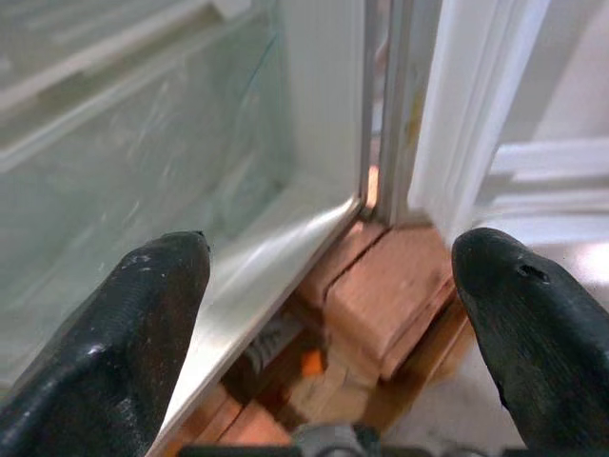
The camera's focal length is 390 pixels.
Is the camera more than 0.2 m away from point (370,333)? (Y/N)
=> Y.
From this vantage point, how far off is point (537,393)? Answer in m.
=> 0.071 m.
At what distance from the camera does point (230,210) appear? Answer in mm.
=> 429 mm.
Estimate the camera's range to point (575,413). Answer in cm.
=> 6.2 cm.
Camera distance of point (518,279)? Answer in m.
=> 0.074 m.
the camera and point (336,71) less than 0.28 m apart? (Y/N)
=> N.
